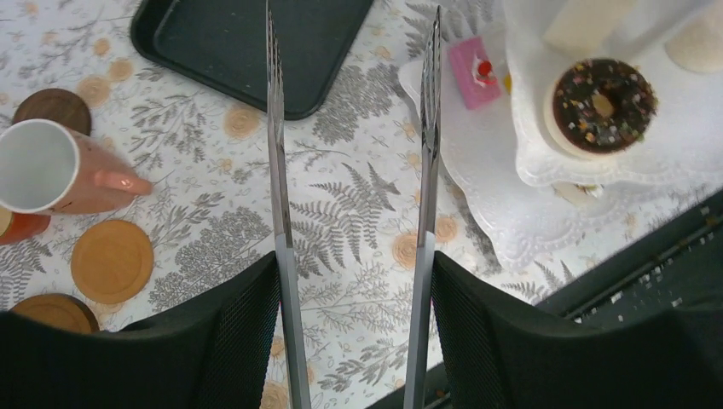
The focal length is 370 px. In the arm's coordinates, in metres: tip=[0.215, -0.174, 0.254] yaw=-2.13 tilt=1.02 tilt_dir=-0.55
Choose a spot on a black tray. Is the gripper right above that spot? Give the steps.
Black tray: at (199, 36)
Going straight down, the gripper lands at: (366, 259)
Error right in the image ≈ -0.196 m
Error up in the image ≈ 0.259 m
Image right, in the arm's axes = (cos(yaw), sin(yaw)) = (cos(-2.13), sin(-2.13)) = (-0.531, -0.848)
Image up, in the arm's axes = (-sin(yaw), cos(yaw)) = (0.848, -0.531)
Move = error right × image right + error up × image up = -0.196 × (-0.531, -0.848) + 0.259 × (0.848, -0.531) = (0.324, 0.029) m
Target = tip + move = (0.215, -0.174) + (0.324, 0.029) = (0.539, -0.145) m
Distance to move = √(0.324² + 0.029²) = 0.325 m
Lined up (within 0.02 m)? 0.325 ≥ 0.02, so no
